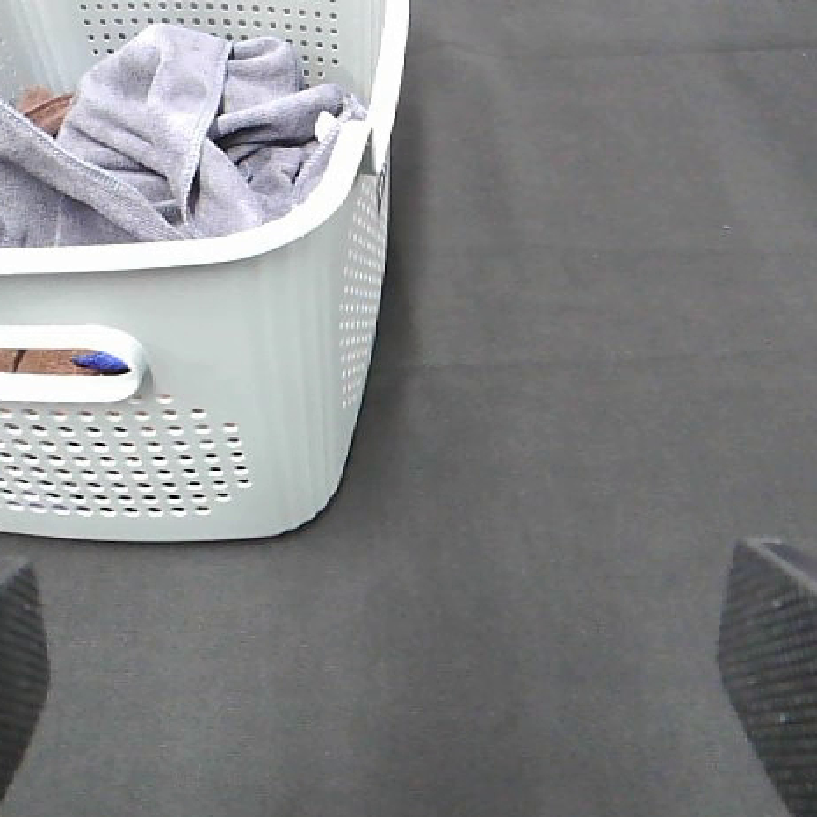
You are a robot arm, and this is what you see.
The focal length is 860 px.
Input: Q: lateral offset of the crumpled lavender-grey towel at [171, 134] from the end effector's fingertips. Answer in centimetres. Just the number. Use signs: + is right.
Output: -10.4
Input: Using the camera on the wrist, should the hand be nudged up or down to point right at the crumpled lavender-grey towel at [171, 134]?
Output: up
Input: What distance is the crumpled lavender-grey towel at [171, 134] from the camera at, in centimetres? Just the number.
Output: 46.2
